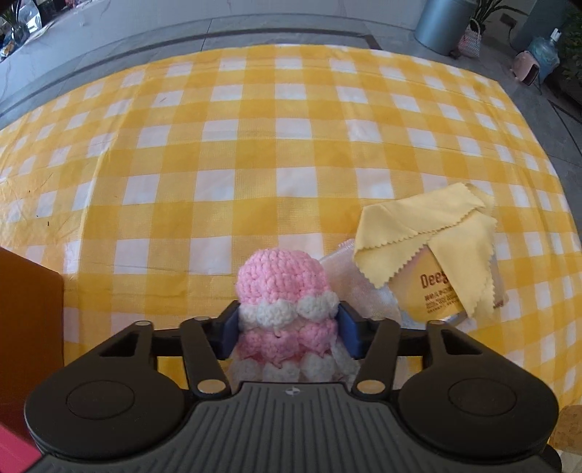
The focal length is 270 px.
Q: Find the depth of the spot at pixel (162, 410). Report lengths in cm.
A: About 4.8 centimeters.
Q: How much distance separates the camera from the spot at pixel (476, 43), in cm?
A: Its depth is about 94.9 centimeters.
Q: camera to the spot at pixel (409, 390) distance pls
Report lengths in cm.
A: Depth: 5.6 centimeters.
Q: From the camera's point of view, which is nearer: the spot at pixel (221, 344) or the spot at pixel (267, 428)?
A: I'd say the spot at pixel (267, 428).
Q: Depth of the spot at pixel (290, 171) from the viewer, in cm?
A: 19.7 centimeters from the camera.
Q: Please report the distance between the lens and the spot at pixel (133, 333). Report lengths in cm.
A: 8.0 centimeters or so.
